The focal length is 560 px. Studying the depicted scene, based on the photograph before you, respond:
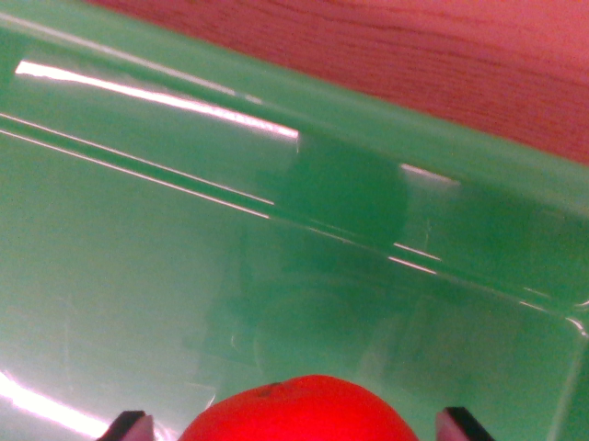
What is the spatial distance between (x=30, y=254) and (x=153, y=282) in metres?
0.057

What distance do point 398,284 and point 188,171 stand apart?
0.108 meters

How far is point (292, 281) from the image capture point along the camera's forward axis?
25.4 centimetres

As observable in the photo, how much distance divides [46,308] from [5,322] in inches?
0.78

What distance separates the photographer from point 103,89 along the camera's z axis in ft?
0.841

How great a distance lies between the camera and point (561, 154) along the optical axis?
9.98 inches

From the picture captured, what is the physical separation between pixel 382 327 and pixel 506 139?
10.1cm

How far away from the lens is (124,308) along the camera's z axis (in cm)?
25.6

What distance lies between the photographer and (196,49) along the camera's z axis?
0.257 metres

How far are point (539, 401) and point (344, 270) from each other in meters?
0.103

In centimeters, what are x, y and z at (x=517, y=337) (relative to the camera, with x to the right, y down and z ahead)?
(9.7, 4.9, 25.1)

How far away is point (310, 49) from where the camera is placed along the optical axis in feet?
0.843

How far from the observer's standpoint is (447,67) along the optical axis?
0.835 feet

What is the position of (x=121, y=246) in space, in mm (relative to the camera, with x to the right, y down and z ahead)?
(-81, 9, 256)

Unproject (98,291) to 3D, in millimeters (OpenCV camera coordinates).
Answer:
(-91, 29, 256)

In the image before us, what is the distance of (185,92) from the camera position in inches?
10.06

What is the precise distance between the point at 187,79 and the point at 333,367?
146 mm

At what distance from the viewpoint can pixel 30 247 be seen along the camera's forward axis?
0.257m
